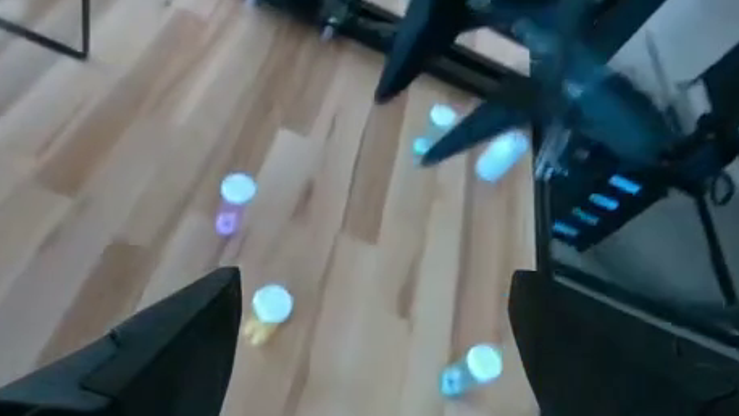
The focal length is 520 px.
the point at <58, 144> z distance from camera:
441 mm
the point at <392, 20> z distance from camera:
705 mm
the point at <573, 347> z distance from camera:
86 mm
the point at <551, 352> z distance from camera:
92 mm
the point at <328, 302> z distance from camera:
459 mm
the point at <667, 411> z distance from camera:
67 mm
